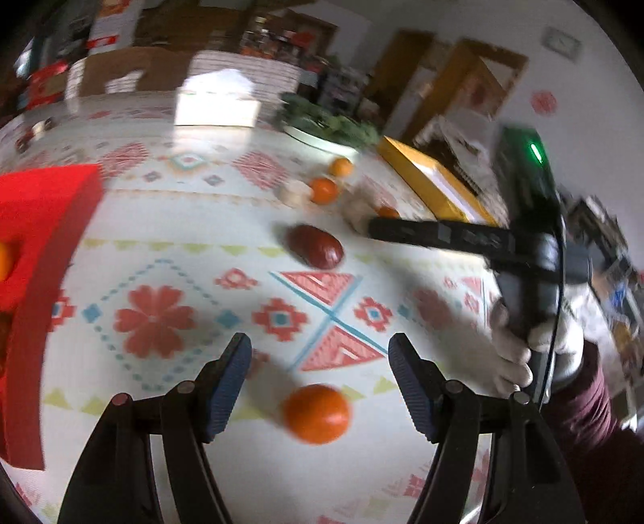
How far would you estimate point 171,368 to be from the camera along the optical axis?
4.39 inches

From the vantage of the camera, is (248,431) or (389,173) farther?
(389,173)

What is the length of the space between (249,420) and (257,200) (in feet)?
0.648

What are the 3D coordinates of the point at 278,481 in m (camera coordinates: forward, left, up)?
(0.093, 0.022, -0.109)

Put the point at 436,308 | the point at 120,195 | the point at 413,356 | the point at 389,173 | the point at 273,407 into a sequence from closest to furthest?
1. the point at 413,356
2. the point at 273,407
3. the point at 120,195
4. the point at 436,308
5. the point at 389,173

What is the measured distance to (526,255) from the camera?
0.111m

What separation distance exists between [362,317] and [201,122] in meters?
0.369

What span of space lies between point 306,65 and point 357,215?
2.830 m

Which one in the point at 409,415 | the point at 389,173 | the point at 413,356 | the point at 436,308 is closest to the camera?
the point at 413,356

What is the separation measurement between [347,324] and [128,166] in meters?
0.283

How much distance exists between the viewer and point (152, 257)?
148 millimetres

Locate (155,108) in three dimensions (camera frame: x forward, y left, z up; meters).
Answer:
(0.320, 0.320, 0.316)

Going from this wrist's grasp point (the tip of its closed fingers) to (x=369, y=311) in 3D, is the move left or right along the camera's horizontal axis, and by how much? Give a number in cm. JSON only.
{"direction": "right", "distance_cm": 4.0}

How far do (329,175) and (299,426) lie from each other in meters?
0.315

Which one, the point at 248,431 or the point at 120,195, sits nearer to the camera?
the point at 248,431

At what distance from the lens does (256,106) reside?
0.336 m

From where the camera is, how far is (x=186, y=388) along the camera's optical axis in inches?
2.75

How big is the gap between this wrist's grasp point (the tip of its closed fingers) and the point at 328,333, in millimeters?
39

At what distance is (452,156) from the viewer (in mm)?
1407

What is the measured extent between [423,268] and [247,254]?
0.196 meters

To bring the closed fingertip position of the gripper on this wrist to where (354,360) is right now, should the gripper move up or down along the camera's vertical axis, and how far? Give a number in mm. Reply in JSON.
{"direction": "down", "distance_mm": 26}

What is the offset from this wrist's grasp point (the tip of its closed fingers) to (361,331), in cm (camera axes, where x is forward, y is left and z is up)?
(4.9, -3.1, -1.0)

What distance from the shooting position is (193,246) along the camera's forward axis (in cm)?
17.0

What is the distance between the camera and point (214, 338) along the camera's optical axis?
0.440 ft

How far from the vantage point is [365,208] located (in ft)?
0.832

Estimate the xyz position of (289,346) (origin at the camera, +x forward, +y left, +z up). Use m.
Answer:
(0.151, 0.020, -0.047)

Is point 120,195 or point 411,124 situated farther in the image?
point 411,124
